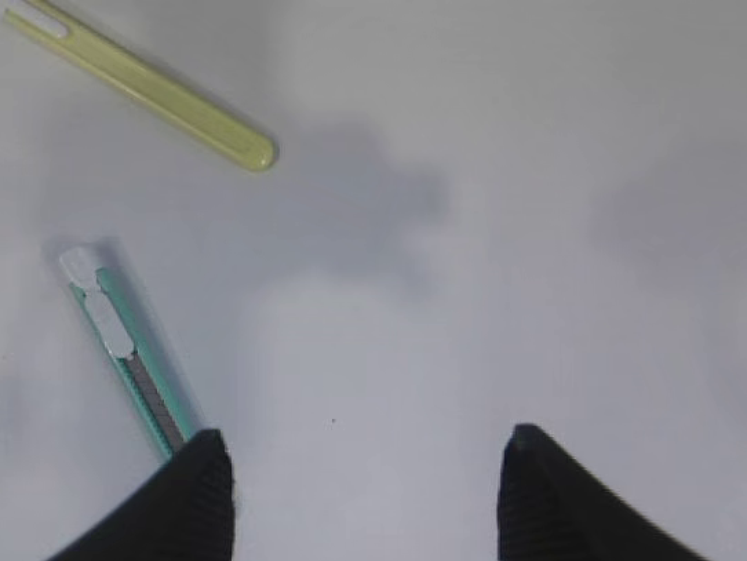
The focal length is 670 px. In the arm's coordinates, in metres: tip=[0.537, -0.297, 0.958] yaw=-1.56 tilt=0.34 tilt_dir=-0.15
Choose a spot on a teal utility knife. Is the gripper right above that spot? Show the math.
Teal utility knife: pixel (130, 367)
Going straight down, the gripper lands at: (331, 327)
Offset right in the image ~ -0.081 m
Offset up in the image ~ -0.014 m
Image right, in the arm's axes = (cos(yaw), sin(yaw)) = (cos(-1.56), sin(-1.56)) = (0.011, -1.000)
Image up, in the arm's axes = (-sin(yaw), cos(yaw)) = (1.000, 0.011)
Move = offset right * image right + offset up * image up = -0.081 * (0.011, -1.000) + (-0.014) * (1.000, 0.011) = (-0.015, 0.081) m
Target = tip + move = (0.537, -0.297) + (-0.015, 0.081) = (0.522, -0.216) m
Length of the move = sqrt((-0.015)**2 + 0.081**2) = 0.082 m
Lined up (within 0.02 m)? 0.082 >= 0.02, so no
